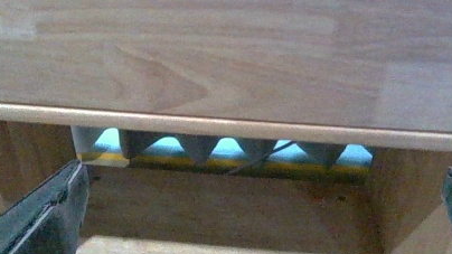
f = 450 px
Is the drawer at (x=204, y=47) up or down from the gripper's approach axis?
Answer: down
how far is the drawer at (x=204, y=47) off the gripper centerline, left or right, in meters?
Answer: left 0.026 m
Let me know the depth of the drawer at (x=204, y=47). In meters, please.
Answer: about 0.379 m
